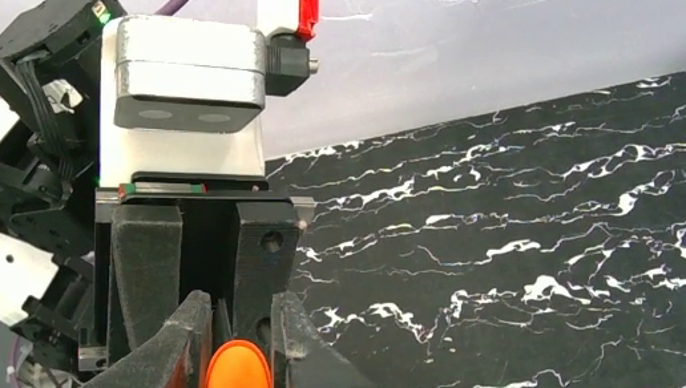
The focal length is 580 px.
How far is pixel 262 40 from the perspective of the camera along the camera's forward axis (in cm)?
16.7

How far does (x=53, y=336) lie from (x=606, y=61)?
701 millimetres

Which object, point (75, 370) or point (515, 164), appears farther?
point (515, 164)

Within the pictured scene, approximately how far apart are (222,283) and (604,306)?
0.446m

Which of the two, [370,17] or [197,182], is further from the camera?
[370,17]

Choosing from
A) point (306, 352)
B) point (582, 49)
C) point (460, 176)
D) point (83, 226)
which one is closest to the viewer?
point (306, 352)

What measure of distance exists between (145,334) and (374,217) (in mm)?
478

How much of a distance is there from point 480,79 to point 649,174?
22.2 centimetres

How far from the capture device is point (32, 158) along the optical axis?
290 mm

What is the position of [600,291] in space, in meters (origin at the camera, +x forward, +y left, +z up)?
(0.558, -0.235, -0.091)

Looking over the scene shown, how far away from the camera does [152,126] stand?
18.4 centimetres

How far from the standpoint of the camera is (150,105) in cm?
15.9

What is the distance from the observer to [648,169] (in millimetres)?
652

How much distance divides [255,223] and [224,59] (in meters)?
0.057

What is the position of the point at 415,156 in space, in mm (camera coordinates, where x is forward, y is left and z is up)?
(708, -83, 44)

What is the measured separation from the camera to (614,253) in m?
0.585

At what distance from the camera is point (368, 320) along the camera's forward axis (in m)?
0.561

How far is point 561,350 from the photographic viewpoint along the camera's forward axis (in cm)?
52.2

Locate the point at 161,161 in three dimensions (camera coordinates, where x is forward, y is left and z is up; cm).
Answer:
(19.6, 6.3, 1.1)

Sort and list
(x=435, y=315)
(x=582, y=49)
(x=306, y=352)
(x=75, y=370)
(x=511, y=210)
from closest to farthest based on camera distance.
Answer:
(x=306, y=352), (x=75, y=370), (x=435, y=315), (x=511, y=210), (x=582, y=49)

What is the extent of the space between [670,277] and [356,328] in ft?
0.954

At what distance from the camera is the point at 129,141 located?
0.626ft
